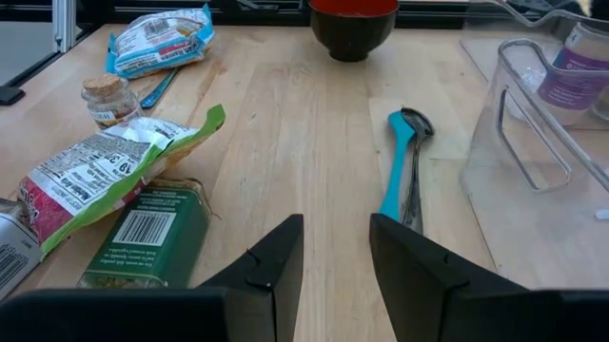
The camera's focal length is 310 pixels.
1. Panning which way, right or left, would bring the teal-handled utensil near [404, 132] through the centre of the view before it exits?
Right
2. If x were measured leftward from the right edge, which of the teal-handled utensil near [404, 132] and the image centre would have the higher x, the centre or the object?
The centre
